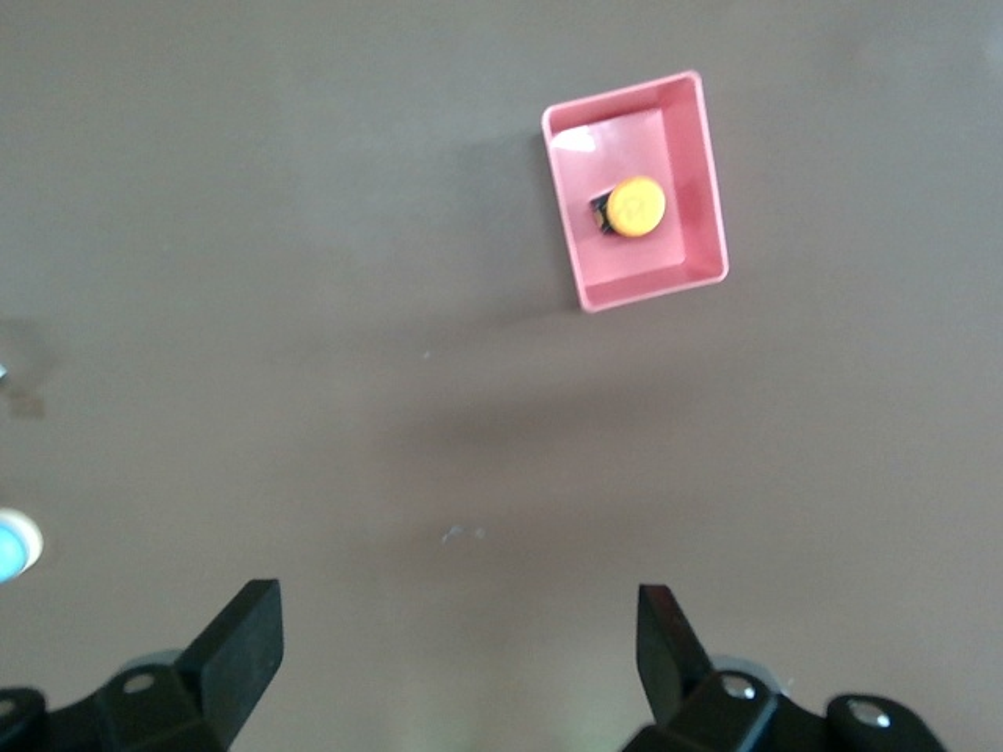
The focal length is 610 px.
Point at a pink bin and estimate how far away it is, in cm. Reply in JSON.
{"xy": [646, 129], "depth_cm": 47.9}
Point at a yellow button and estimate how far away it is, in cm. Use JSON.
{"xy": [635, 210], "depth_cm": 41.9}
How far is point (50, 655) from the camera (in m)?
0.591
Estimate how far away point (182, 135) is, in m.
0.474
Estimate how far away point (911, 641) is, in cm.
60.6
